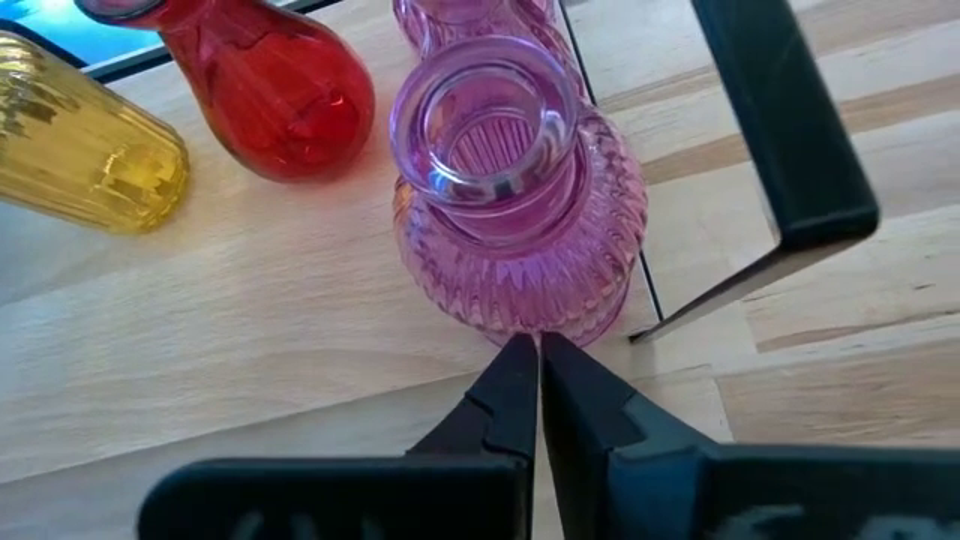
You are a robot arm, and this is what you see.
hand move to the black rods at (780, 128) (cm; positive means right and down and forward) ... [2.6, -5.1, -3.2]
